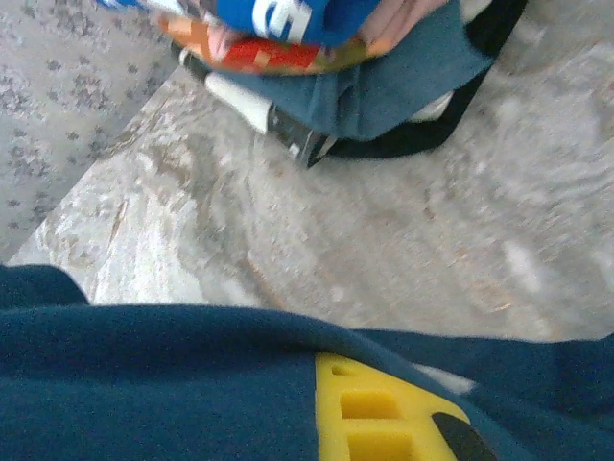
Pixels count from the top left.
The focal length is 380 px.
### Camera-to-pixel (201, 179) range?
358 millimetres

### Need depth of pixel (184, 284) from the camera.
318 millimetres

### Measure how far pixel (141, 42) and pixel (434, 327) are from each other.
480 millimetres

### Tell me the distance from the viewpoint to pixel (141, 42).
470 millimetres

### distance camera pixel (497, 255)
222 millimetres

